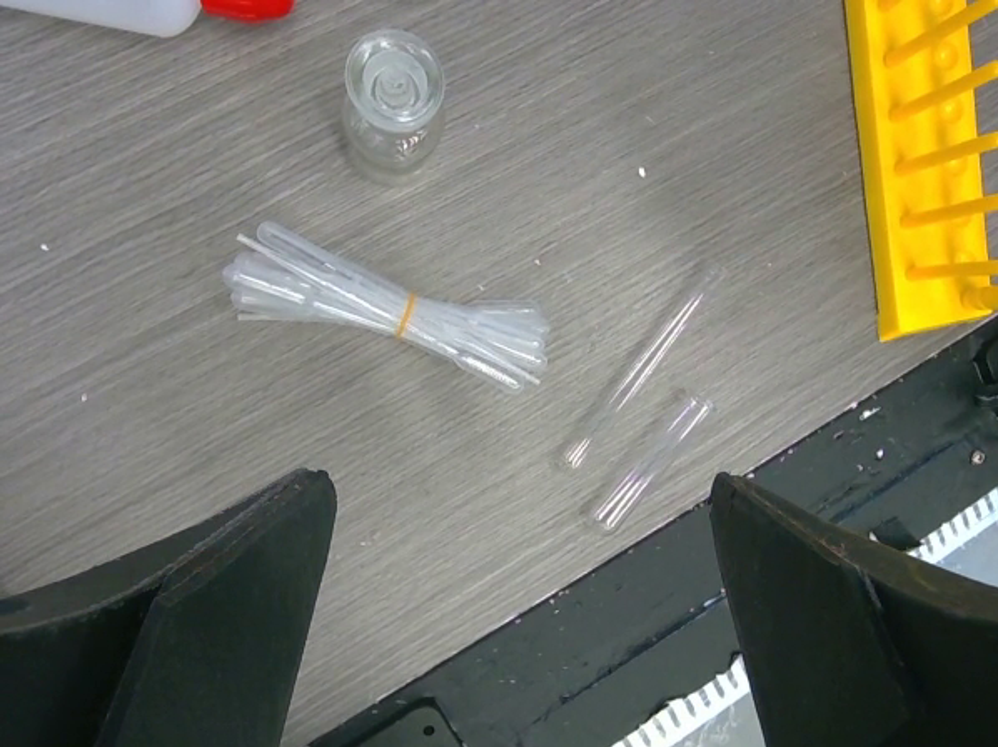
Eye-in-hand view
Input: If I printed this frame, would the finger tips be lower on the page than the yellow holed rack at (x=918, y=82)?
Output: yes
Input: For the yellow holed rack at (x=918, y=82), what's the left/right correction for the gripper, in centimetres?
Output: 23.7 centimetres right
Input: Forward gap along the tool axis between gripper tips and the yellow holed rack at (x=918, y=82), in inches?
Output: approx. 12.4 inches
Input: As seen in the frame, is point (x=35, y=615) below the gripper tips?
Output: yes
